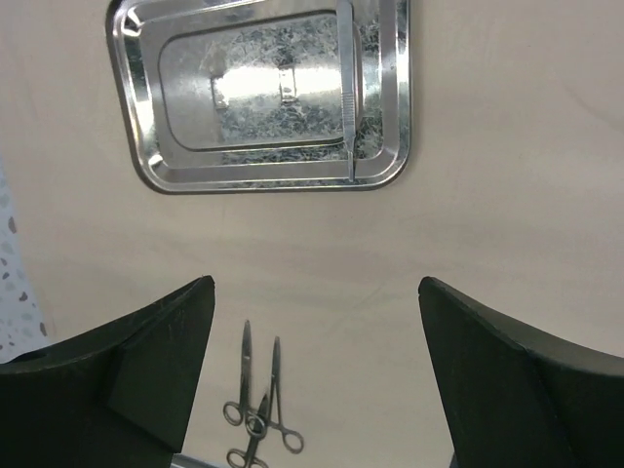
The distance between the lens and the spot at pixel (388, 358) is 34.3 cm.
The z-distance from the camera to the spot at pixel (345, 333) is 34.8 cm.
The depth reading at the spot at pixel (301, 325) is 35.9 cm.
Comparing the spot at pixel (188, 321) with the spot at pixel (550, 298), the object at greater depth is the spot at pixel (550, 298).
